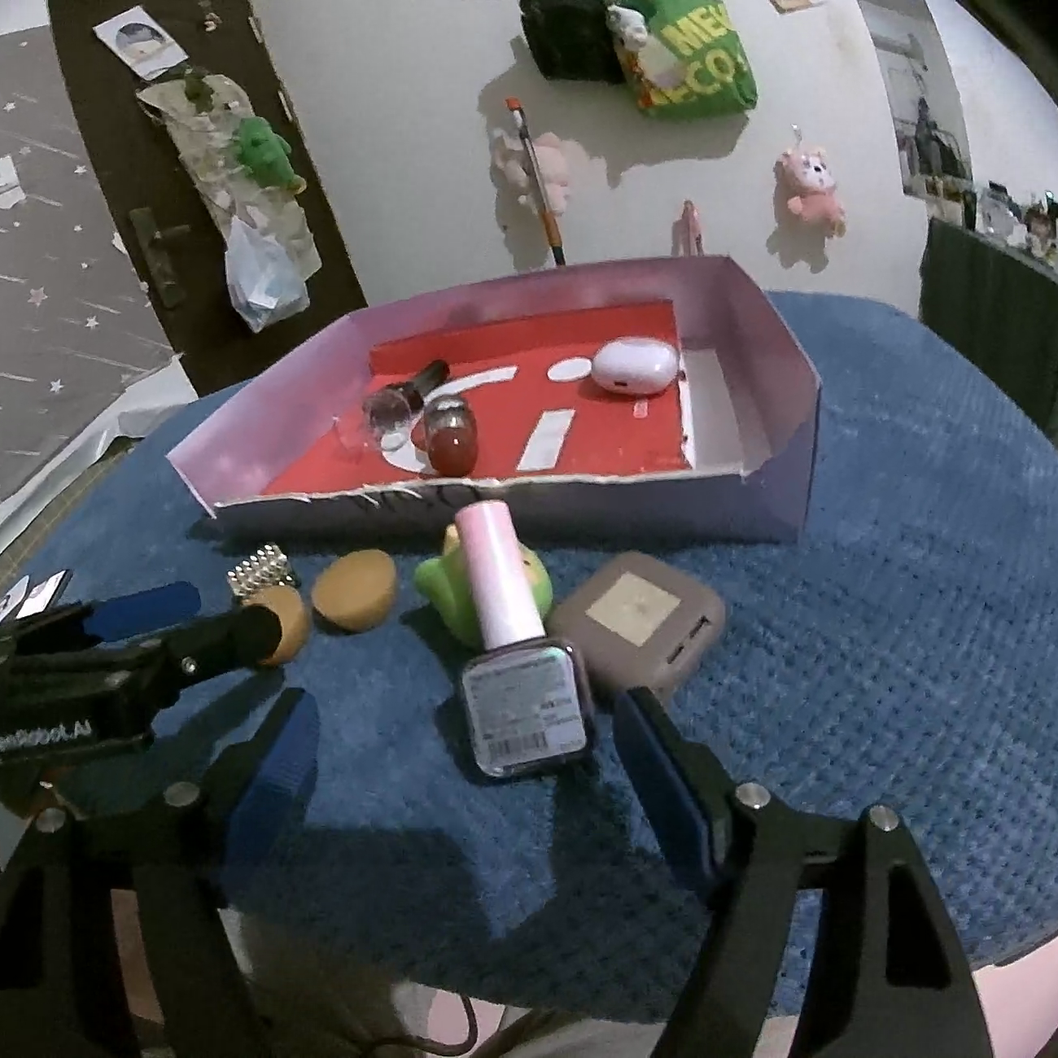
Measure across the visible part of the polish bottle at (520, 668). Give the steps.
Physical size: about 7.7 cm
Edge pixels: (485, 501), (541, 768)
Size in the image = sqrt((541 - 485)^2 + (768 - 501)^2) = 273 px
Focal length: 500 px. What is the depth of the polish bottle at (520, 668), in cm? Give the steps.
Distance = focal length * physical size / size in the image = 500 * 7.7 / 273 = 14.1 cm
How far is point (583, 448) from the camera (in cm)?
24.8
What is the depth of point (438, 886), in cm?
12.0
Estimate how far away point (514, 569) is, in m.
0.141
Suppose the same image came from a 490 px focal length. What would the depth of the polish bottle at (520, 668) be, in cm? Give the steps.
Distance = focal length * physical size / size in the image = 490 * 7.7 / 273 = 13.8 cm
